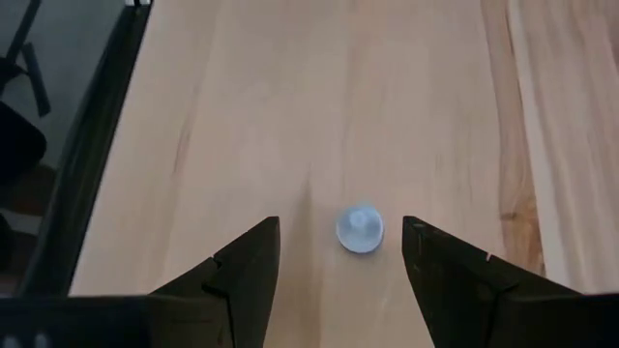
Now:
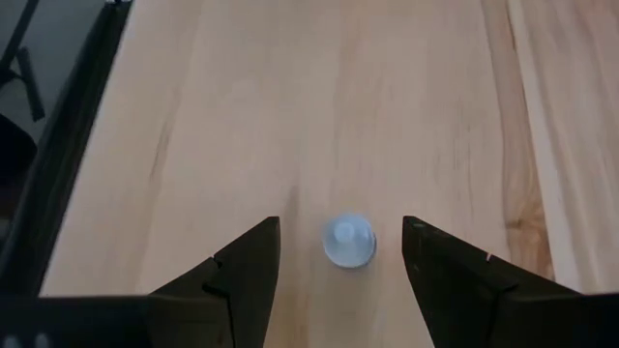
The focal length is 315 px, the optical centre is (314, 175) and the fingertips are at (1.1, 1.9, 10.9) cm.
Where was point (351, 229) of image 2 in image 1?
[363, 216]
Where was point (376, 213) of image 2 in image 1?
[383, 205]
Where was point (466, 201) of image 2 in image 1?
[465, 195]
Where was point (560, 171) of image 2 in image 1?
[552, 166]
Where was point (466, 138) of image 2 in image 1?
[466, 138]
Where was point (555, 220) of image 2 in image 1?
[546, 213]
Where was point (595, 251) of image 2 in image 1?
[582, 241]
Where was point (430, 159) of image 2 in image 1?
[433, 157]
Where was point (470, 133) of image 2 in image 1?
[470, 133]
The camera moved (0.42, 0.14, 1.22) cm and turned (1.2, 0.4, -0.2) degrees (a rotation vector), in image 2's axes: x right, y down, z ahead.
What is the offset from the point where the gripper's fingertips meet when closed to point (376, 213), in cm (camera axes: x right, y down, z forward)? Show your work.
Match in image 1: (383, 205)
Lens distortion: small
With the camera's turn undone = (383, 205) rotated by (-1.2, -0.4, 0.2) degrees = (381, 212)
Shift in x = 381 - 376 = 5 px, too small to triangulate
Estimated depth ≈ 13.6 cm
Right of the camera = (x - centre x) · depth / focal length = (376 - 314) · 13.6 / 315 = 2.7 cm
Down from the camera = (y - centre y) · depth / focal length = (213 - 175) · 13.6 / 315 = 1.6 cm
Offset = (right, down, depth) - fingertips = (2.7, 1.6, 13.6) - (1.1, 1.9, 10.9) = (1.6, -0.3, 2.7) cm
If I closed now, would that point be between the fingertips? no
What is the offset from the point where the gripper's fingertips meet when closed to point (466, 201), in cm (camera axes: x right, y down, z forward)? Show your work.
Match in image 1: (465, 195)
Lens distortion: small
With the camera's turn undone = (465, 195) rotated by (-1.2, -0.4, 0.2) degrees = (462, 202)
Shift in x = 462 - 466 = -4 px, too small to triangulate
Estimated depth ≈ 13.2 cm
Right of the camera = (x - centre x) · depth / focal length = (466 - 314) · 13.2 / 315 = 6.4 cm
Down from the camera = (y - centre y) · depth / focal length = (201 - 175) · 13.2 / 315 = 1.1 cm
Offset = (right, down, depth) - fingertips = (6.4, 1.1, 13.2) - (1.1, 1.9, 10.9) = (5.3, -0.8, 2.3) cm
If I closed now, would that point be between the fingertips? no
